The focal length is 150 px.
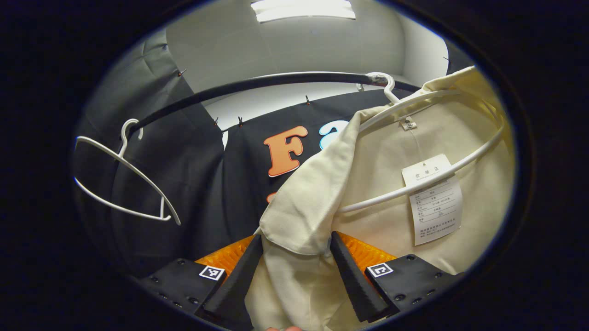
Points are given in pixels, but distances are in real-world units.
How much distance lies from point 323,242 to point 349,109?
94.2 cm

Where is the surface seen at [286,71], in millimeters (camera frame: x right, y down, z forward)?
(-100, -1532, 1638)

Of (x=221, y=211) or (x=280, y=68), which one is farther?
(x=280, y=68)

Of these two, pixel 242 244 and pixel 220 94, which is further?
pixel 220 94

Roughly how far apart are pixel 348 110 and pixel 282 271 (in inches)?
38.27

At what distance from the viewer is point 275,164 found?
854mm

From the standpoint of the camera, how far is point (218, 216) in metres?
0.726

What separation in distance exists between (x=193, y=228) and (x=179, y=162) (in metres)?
0.395

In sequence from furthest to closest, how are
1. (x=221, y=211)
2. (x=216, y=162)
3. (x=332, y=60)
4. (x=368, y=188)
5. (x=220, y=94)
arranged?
(x=332, y=60) → (x=216, y=162) → (x=221, y=211) → (x=220, y=94) → (x=368, y=188)

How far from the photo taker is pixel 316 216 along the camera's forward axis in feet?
0.364

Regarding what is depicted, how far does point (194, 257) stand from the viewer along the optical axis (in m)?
0.479

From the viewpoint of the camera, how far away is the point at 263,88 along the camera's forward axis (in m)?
1.778

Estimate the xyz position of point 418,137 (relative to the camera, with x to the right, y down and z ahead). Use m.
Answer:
(0.142, -0.039, 0.119)

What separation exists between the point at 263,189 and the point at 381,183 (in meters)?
0.750

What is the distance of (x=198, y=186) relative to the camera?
2.309 feet

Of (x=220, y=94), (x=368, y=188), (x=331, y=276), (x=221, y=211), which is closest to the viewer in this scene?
(x=331, y=276)

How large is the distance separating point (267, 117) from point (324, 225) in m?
1.116

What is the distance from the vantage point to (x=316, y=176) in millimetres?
130

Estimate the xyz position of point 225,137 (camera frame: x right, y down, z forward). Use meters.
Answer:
(-0.601, -0.304, 1.171)

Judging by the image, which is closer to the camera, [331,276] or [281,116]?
[331,276]

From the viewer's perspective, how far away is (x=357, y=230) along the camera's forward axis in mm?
123

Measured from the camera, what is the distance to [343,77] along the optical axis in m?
0.159

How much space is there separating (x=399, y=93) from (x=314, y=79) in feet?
3.338
